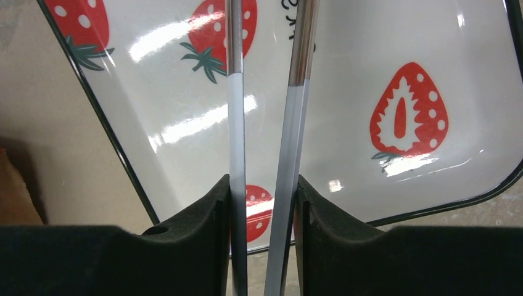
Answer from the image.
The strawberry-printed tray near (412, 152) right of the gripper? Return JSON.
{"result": true}
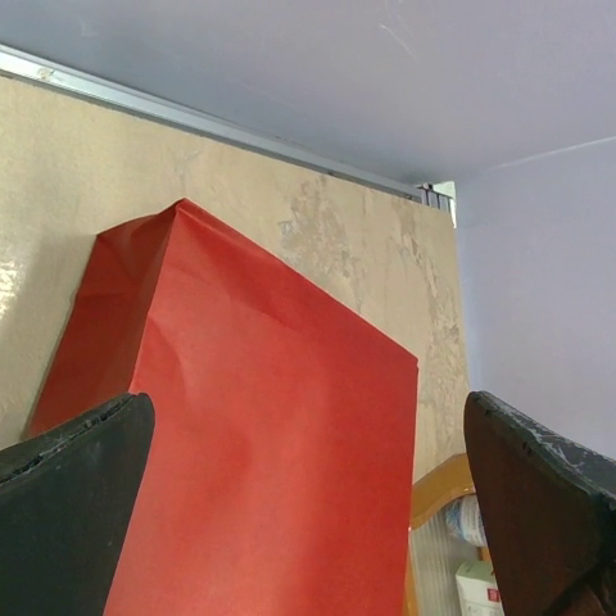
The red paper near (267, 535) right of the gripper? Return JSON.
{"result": false}
